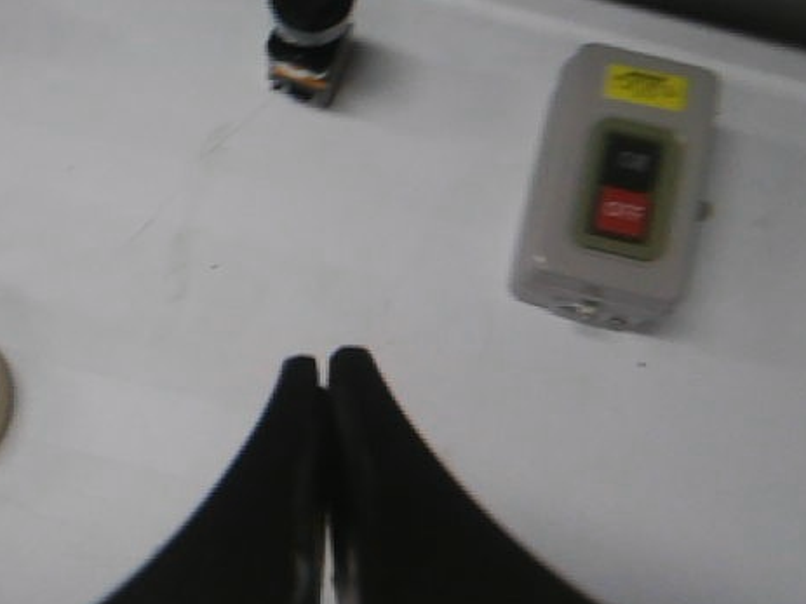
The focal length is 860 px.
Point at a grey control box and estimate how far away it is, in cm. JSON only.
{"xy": [617, 206], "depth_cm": 32.0}
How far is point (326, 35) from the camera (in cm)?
33.6
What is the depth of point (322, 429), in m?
0.091
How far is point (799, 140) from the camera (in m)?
0.388
